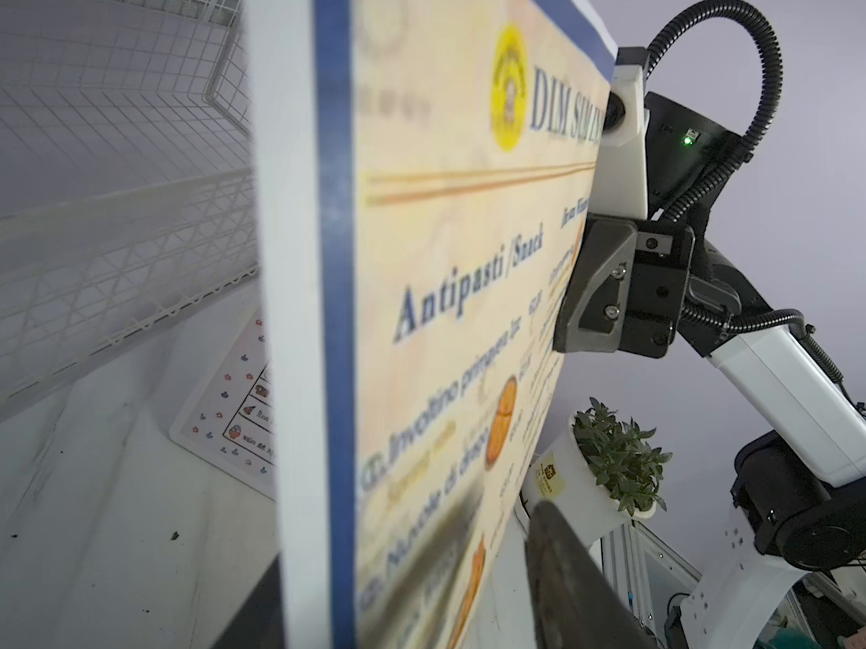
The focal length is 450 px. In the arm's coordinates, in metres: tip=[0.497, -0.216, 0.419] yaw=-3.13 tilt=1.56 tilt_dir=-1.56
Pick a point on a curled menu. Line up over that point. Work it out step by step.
Curled menu: at (434, 50)
Where the gripper would land: below the picture
Error right in the picture: about -0.047 m
Error up in the picture: about -0.006 m, after correcting for the viewing angle (in raw pixels, the point is above the landing spot)
Picture right, in the arm's axes = (cos(yaw), sin(yaw)) = (cos(-3.13), sin(-3.13)) = (-1.000, -0.012)
Picture up, in the arm's axes = (-sin(yaw), cos(yaw)) = (0.012, -1.000)
Move = error right * picture right + error up * picture up = -0.047 * (-1.000, -0.012) + (-0.006) * (0.012, -1.000) = (0.047, 0.007) m
Goal = tip + move = (0.497, -0.216) + (0.047, 0.007) = (0.544, -0.209) m
Length of the move = sqrt(0.047^2 + 0.007^2) = 0.048 m
Lined up before the move (within 0.02 m)? 0.048 >= 0.02, so no
